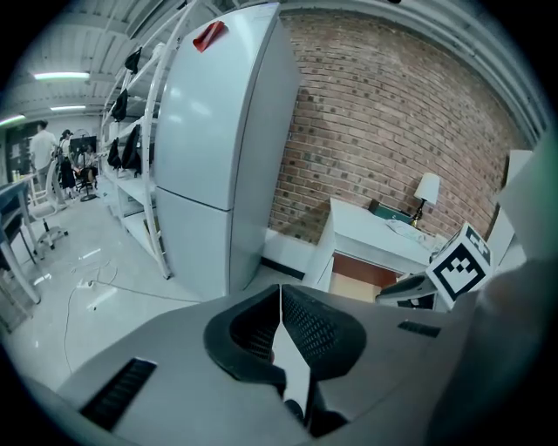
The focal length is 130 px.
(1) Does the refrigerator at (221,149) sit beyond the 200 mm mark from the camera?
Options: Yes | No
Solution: Yes
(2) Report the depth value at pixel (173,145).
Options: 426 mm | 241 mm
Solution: 426 mm
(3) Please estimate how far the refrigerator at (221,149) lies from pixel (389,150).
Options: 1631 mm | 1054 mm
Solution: 1054 mm
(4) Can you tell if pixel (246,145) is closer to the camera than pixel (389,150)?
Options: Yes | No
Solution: Yes
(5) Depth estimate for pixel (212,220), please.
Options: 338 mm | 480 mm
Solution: 480 mm
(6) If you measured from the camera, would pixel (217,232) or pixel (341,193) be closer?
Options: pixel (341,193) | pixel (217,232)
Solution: pixel (217,232)
